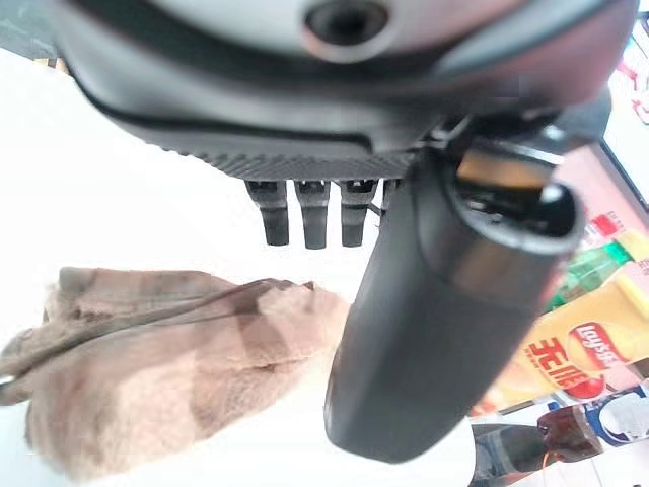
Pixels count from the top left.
Question: Which one's further back, the point at 202,287 or the point at 154,454?
Answer: The point at 202,287.

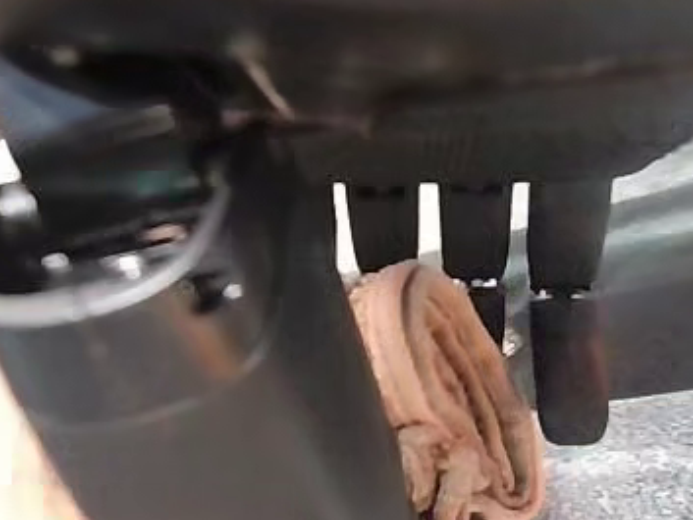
Question: Which one's further back, the point at 311,369 or the point at 578,289?
Answer: The point at 578,289.

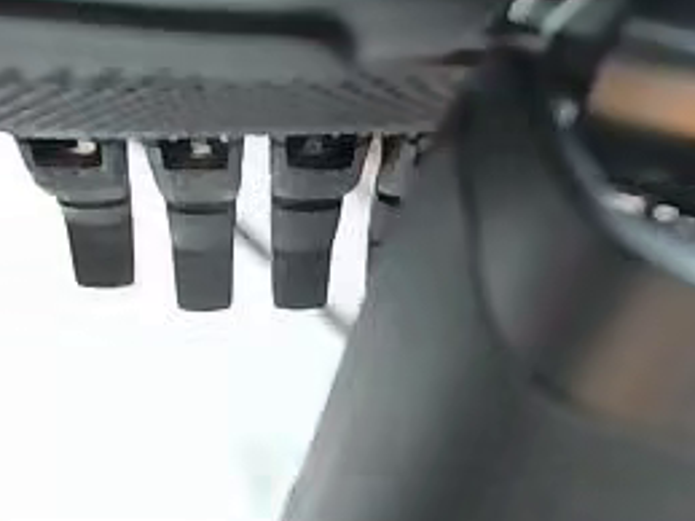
Question: Which one's further back, the point at 583,449 or the point at 296,124?
Answer: The point at 296,124.

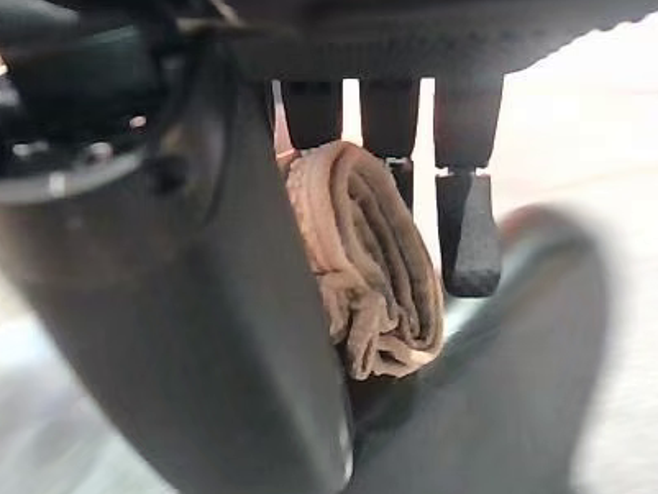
Question: Which one's further back, the point at 391,74 or the point at 389,343?
Answer: The point at 389,343.

